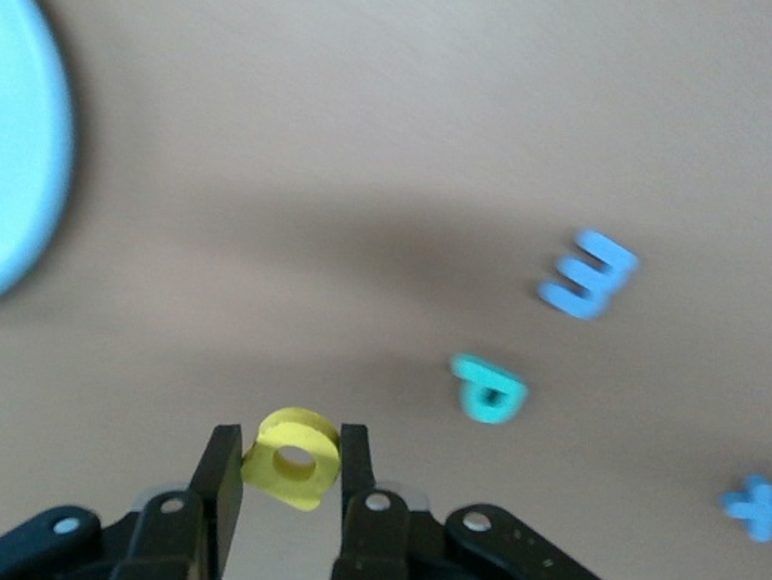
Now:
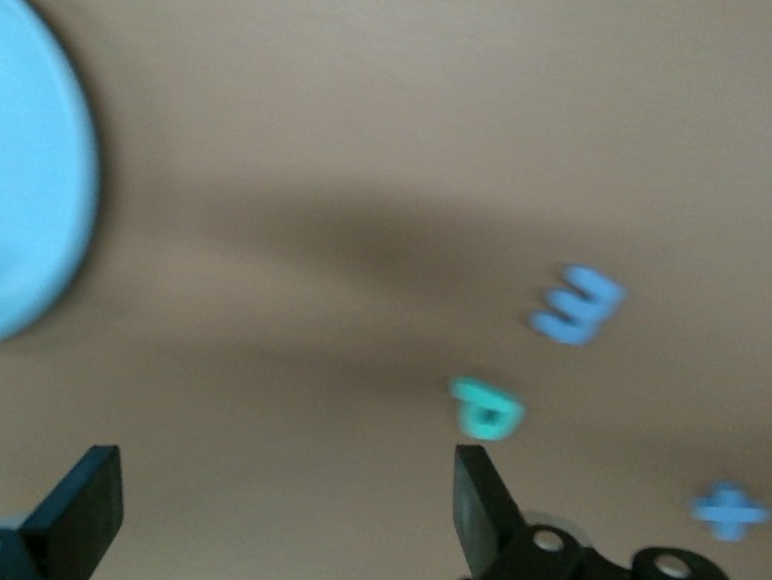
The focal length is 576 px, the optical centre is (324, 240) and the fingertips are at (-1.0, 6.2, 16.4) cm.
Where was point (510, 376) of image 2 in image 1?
[514, 353]
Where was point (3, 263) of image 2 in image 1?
out of view
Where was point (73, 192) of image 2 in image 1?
[46, 167]
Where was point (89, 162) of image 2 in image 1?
[64, 137]
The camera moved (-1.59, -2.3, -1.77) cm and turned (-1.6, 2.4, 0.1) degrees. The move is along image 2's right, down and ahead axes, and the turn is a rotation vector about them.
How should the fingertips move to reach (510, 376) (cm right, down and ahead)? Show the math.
In image 1: (514, 353)
Lens distortion: small
Without the rotation = (514, 353) rotated by (1.6, -2.4, -0.1) degrees = (487, 335)
Shift in y = 335 - 376 = -41 px
Pixels from centre = 335 - 240 = 95 px
Depth = (focal length * move down - pixels from centre * move ahead) / shift = (576 * (-2.3) - 95 * (-1.77)) / (-41) = (-1324.8 - (-168.15)) / (-41) = -1156.65 / (-41) = 28.2 cm
Right of the camera = (x - centre x) * depth / focal length = (510 - 324) * 28.2 / 576 = 9.1 cm
Down from the camera = (y - centre y) * depth / focal length = (376 - 240) * 28.2 / 576 = 6.7 cm
Offset = (right, down, depth) - fingertips = (9.1, 6.7, 28.2) - (-1.0, 6.2, 16.4) = (10.1, 0.5, 11.8) cm
Between the fingers? no
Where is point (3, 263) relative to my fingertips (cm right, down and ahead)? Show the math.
In image 1: out of view, so can't triangulate
Depth by eye ~ 28.7 cm
Right of the camera = (x - centre x) * depth / focal length = (3 - 324) * 28.7 / 576 = -16.0 cm
Down from the camera = (y - centre y) * depth / focal length = (263 - 240) * 28.7 / 576 = 1.1 cm
Offset = (right, down, depth) - fingertips = (-16.0, 1.1, 28.7) - (-1.0, 6.2, 16.4) = (-15.0, -5.1, 12.3) cm
Between the fingers? no
